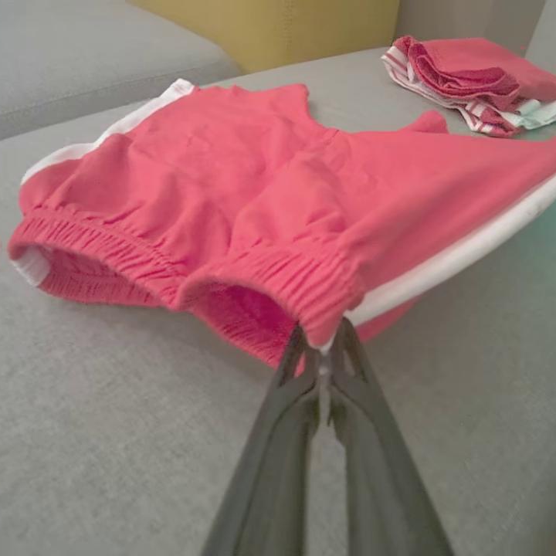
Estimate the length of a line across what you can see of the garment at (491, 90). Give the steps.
True size ≈ 18.9 cm
Opposite edges: (395, 41), (553, 122)
Size in the image = √((553 − 395)² + (122 − 41)²) = 178 px
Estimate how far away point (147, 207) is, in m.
0.177
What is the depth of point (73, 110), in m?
0.481
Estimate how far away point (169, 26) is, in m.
0.678
